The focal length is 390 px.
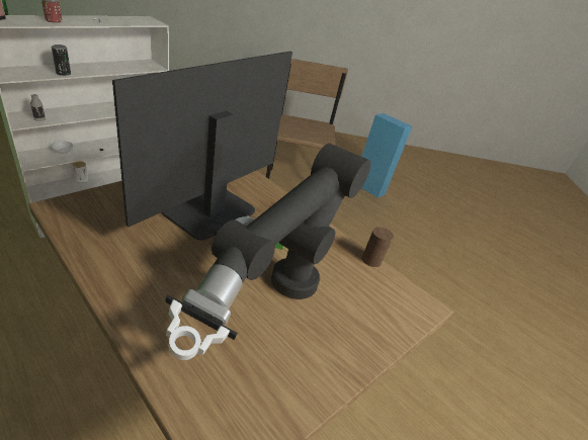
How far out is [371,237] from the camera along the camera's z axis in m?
0.967

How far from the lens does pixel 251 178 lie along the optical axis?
1.241 metres

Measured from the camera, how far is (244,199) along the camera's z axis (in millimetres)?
1134

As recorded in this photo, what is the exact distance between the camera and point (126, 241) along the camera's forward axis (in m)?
0.893

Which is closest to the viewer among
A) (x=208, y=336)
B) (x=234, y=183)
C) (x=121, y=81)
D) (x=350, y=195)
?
(x=208, y=336)

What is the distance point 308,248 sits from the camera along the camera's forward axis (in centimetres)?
77.3

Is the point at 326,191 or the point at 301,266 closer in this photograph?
the point at 326,191

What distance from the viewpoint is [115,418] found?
4.532 ft

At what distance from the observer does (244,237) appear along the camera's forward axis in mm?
690

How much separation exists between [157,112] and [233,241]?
11.95 inches

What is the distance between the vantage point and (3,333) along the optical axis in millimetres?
1553

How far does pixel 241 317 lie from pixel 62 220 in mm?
523

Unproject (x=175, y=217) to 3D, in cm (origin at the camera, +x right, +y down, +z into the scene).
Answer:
(-30.8, -0.5, 98.6)

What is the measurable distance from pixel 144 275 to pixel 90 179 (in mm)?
1715

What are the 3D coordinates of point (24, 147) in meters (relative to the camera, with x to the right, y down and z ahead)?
(-1.434, -0.392, 1.953)

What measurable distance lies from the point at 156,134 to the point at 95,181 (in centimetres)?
171.2

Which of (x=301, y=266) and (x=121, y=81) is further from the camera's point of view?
(x=301, y=266)
